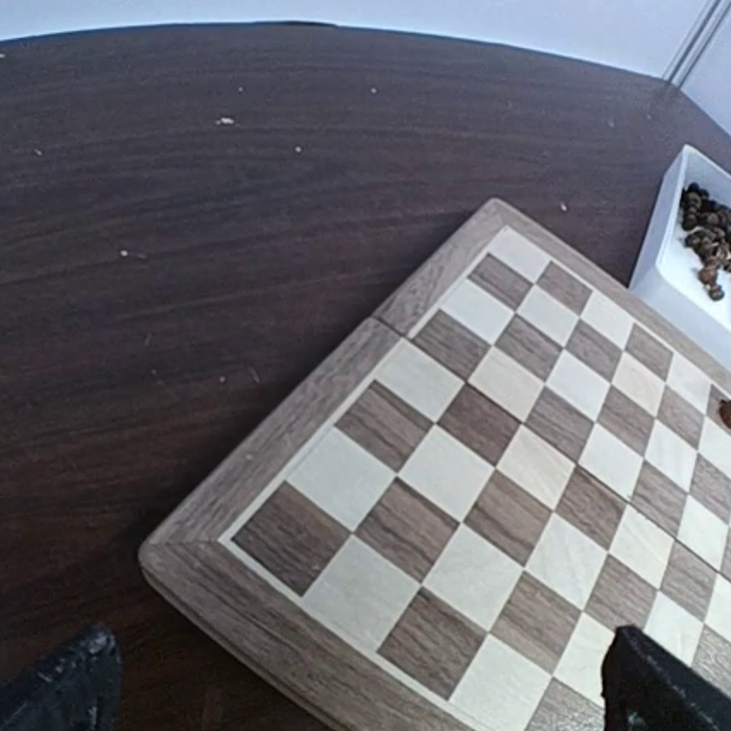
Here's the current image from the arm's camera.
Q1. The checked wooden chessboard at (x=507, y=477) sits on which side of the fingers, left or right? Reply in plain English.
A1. To line up with the checked wooden chessboard at (x=507, y=477), the gripper must shift right.

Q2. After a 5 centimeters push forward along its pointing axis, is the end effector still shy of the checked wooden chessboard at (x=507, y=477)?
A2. Yep.

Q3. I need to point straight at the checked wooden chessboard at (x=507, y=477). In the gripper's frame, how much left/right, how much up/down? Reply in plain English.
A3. To line the gripper up with the checked wooden chessboard at (x=507, y=477) in its own frame, it should move 5.8 centimeters right and 4.6 centimeters down.

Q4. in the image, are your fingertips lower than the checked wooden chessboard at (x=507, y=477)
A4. Yep.

